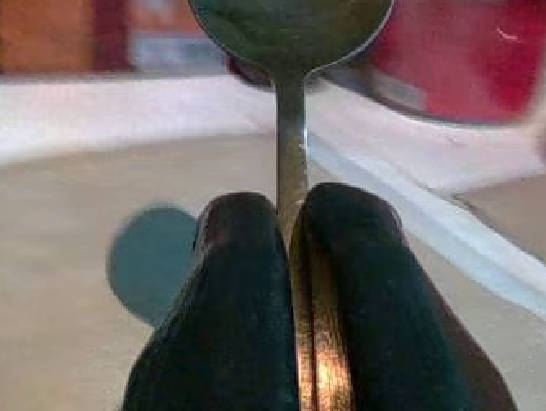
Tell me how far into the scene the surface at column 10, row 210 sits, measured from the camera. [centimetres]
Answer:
Maybe 24.5 centimetres.
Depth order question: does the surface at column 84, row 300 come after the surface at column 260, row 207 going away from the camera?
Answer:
yes
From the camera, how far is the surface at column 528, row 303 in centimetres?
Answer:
I'd estimate 22.1 centimetres.
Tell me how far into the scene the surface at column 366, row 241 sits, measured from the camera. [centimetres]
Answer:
8.1 centimetres, roughly.
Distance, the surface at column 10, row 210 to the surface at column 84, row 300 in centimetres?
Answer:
About 6.6 centimetres, straight-line.
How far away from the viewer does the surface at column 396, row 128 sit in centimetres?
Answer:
37.2 centimetres from the camera.
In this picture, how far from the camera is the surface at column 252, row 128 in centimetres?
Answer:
Its depth is about 34.9 centimetres.
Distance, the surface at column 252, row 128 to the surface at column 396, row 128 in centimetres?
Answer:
Just about 8.3 centimetres.
